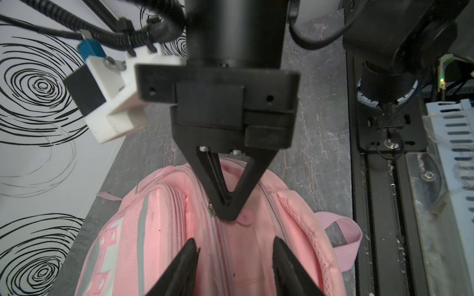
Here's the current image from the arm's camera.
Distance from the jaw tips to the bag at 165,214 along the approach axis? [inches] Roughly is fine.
roughly 2 in

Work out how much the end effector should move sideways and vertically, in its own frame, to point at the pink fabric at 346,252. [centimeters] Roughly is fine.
14 cm right; 11 cm down

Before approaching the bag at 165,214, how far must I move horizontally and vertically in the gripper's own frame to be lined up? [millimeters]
61 mm left; 26 mm down

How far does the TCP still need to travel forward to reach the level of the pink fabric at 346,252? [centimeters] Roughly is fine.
roughly 6 cm

